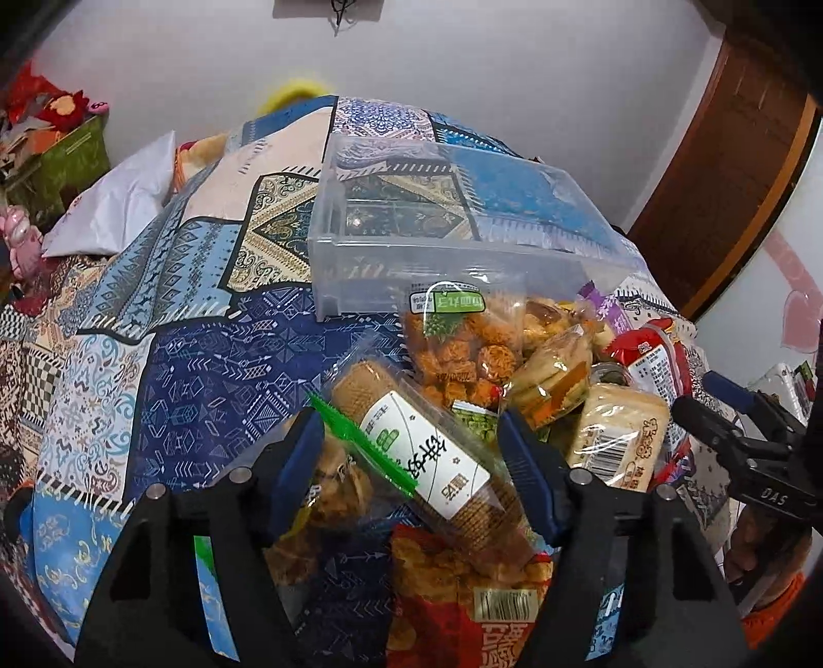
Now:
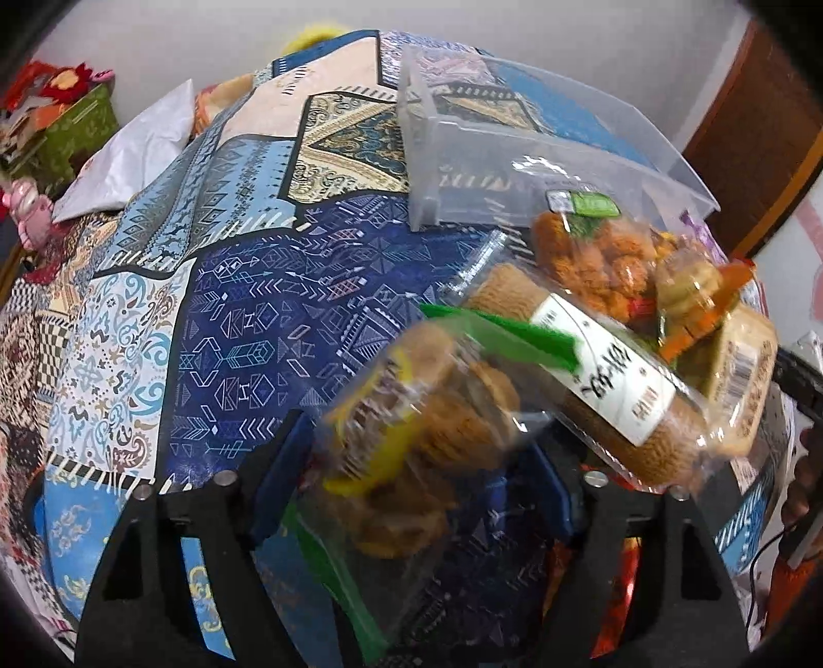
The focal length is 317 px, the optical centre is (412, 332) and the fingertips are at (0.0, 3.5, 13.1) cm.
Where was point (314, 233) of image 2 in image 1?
[242, 320]
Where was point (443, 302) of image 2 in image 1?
[320, 390]
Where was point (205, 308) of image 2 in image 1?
[159, 377]
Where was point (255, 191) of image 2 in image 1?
[202, 279]
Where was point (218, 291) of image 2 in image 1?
[168, 363]
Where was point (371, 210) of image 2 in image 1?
[287, 302]
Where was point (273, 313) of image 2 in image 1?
[200, 385]
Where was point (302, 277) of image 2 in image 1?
[226, 359]
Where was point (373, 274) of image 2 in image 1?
[277, 362]
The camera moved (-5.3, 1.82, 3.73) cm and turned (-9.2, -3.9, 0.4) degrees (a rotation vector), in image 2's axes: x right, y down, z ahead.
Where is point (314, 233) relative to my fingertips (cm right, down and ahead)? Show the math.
Match in image 1: (242, 320)
Lens distortion: too large to triangulate
Depth: about 17.6 cm
Right of the camera: about -5.9 cm
Down from the camera: about -5.9 cm
From the fingertips = (right, down, depth) - fingertips = (-5.9, -5.9, 17.6) - (0.0, 3.5, 13.1) = (-5.9, -9.4, 4.5) cm
Between the fingers? no
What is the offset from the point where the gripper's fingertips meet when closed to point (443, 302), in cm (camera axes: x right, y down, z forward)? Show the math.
Match in image 1: (320, 390)
Lens distortion: small
With the camera's turn undone = (320, 390) rotated by (9.2, 3.9, -0.4) degrees = (345, 338)
Disparity in x = 345 - 443 = -98 px
Pixels from centre = 345 - 412 = -67 px
Depth = (focal length * move right - pixels from centre * move ahead) / disparity = (317 * (-5.3) - (-67) * 3.73) / (-98) = (-1680.1 - (-249.91)) / (-98) = -1430.19 / (-98) = 14.6 cm
Right of the camera = (x - centre x) * depth / focal length = (443 - 412) * 14.6 / 317 = 1.4 cm
Down from the camera = (y - centre y) * depth / focal length = (302 - 332) * 14.6 / 317 = -1.4 cm
From the fingertips = (right, down, depth) - fingertips = (1.4, -1.4, 14.6) - (0.0, 3.5, 13.1) = (1.4, -4.9, 1.5) cm
Between the fingers? no
